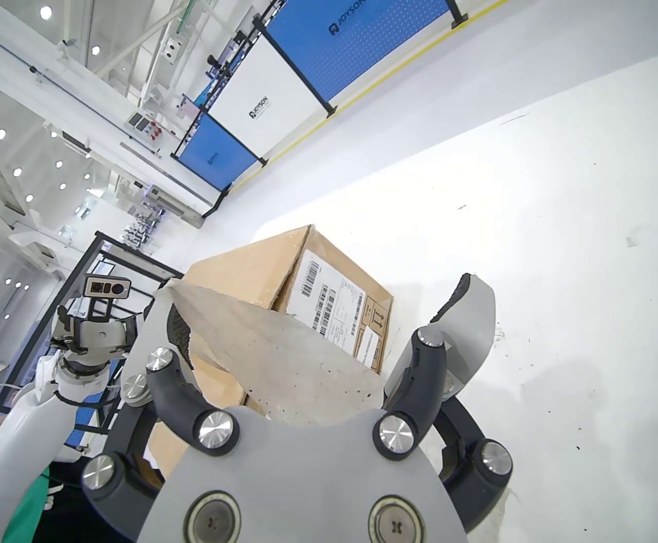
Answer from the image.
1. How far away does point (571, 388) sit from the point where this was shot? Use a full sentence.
Seen from the camera, point (571, 388) lies at a depth of 0.171 meters.
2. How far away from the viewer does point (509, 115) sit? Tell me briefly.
Point (509, 115) is at a depth of 0.323 meters.
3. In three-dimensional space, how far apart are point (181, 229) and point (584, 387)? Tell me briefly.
Point (181, 229) and point (584, 387) are 5.495 meters apart.
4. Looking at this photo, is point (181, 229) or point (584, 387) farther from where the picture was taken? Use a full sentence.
Looking at point (181, 229) and point (584, 387), the one further back is point (181, 229).
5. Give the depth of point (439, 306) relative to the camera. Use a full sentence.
Relative to the camera, point (439, 306) sits at a depth of 0.277 meters.
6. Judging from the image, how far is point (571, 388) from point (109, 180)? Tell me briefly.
distance from point (571, 388) to point (109, 180) is roughly 6.252 meters
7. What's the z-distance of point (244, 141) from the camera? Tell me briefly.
Point (244, 141) lies at roughly 3.682 meters from the camera.
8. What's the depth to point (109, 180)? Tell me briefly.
The camera's distance to point (109, 180) comes out to 4.480 meters.
